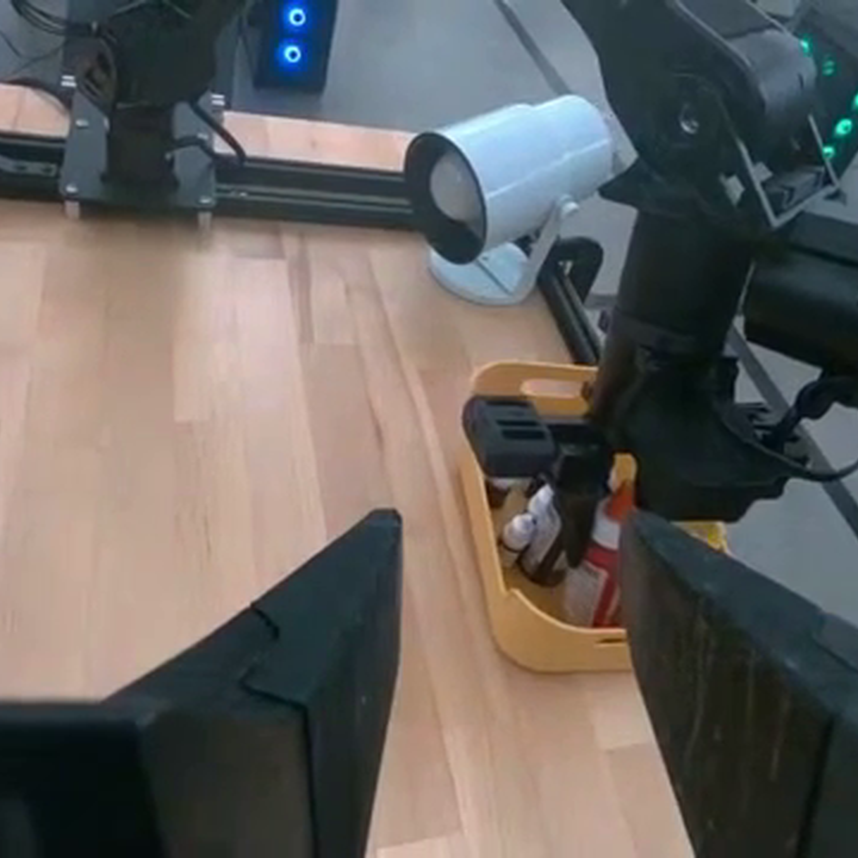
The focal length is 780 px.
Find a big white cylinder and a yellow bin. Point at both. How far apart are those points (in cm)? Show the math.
Big white cylinder: at (532, 151), depth ≈ 61.8 cm
Yellow bin: at (554, 647), depth ≈ 43.2 cm
Offset in the image plane ≈ 34.2 cm
Depth offset = 61.8 − 43.2 = 18.6 cm
Straight-line distance = √(offset in the image plane² + depth offset²) = √(34.2² + 18.6²) = 38.9 cm
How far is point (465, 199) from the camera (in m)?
0.622
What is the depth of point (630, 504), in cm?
42.7
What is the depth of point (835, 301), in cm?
31.2
